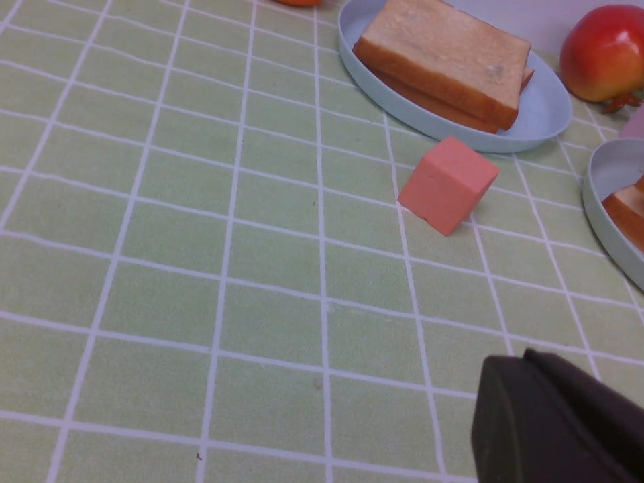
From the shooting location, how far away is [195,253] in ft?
0.890

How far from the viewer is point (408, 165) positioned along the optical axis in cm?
37.8

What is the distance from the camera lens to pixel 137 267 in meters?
0.256

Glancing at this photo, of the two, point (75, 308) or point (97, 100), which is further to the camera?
point (97, 100)

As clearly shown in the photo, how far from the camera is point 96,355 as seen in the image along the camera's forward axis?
221 millimetres

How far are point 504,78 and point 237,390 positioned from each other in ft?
0.984

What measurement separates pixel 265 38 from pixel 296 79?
0.158 feet

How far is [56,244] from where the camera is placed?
0.817 ft

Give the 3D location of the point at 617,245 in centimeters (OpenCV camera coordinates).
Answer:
(17.4, 0.3, 37.0)

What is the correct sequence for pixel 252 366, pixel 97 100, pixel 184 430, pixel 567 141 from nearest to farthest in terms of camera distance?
pixel 184 430, pixel 252 366, pixel 97 100, pixel 567 141

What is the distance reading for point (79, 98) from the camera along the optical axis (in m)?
0.318

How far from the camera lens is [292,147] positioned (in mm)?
352

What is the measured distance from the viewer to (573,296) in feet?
1.127

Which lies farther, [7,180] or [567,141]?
[567,141]

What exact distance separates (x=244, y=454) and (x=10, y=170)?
0.166 metres

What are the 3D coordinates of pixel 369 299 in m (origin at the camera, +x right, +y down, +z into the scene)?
(0.023, 0.028, 0.289)

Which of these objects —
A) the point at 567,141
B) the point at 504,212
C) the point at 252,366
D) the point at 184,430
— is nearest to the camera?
the point at 184,430

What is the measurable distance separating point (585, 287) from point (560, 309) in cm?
3.3

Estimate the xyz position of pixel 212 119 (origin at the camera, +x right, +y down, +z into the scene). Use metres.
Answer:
(-0.062, -0.070, 0.345)

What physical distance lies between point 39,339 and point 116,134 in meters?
0.129

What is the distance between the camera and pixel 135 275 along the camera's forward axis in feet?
0.827

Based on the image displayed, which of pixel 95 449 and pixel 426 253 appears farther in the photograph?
pixel 426 253

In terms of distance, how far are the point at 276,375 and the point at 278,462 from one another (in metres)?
0.036
